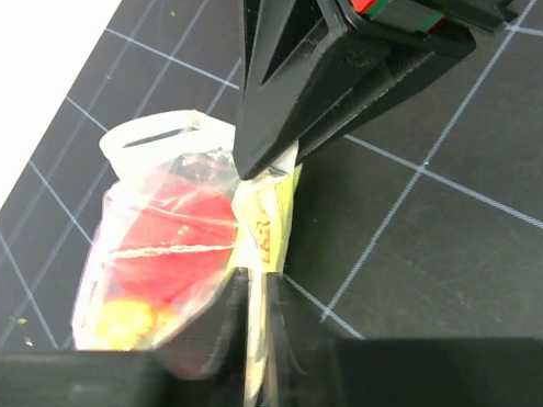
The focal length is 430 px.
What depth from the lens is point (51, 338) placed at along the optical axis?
434mm

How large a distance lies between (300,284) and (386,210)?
3.00 inches

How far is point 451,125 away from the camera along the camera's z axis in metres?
0.27

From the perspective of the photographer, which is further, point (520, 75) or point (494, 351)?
point (520, 75)

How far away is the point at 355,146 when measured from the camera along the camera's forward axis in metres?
0.31

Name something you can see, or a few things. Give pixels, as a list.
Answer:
- red food (167, 244)

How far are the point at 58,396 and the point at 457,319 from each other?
0.778ft

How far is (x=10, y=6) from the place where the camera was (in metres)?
0.53

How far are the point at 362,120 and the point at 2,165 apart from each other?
607mm

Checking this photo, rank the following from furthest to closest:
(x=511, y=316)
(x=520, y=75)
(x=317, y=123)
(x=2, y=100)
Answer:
(x=2, y=100) > (x=520, y=75) > (x=511, y=316) > (x=317, y=123)

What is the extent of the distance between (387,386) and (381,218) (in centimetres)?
24.8

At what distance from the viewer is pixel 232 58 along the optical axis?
418 millimetres

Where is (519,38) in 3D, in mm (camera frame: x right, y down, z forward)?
(151, -100, 267)

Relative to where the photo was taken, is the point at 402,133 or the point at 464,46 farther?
the point at 402,133

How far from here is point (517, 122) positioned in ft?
0.82

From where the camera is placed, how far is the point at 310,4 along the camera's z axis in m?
0.13

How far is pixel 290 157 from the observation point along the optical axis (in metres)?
0.16

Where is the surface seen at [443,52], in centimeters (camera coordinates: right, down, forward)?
(5.2, -4.5, 13.2)
